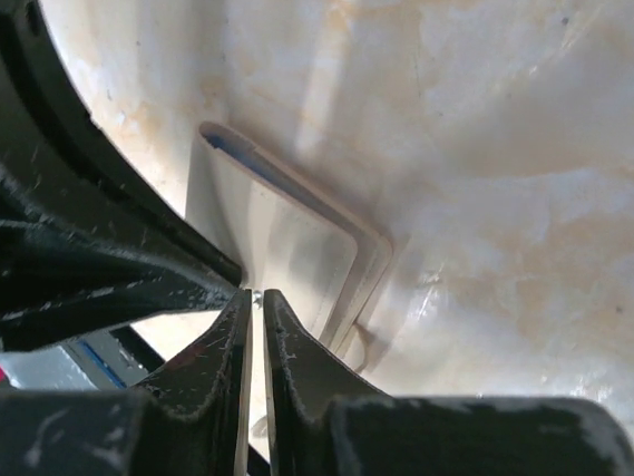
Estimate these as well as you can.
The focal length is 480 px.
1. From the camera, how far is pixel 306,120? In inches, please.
approx. 5.8 inches
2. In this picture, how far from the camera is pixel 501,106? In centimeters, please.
approx. 11.2 centimeters
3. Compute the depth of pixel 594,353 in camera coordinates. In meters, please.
approx. 0.126 meters
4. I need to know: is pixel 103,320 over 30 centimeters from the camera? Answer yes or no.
no
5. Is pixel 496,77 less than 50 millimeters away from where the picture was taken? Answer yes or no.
no
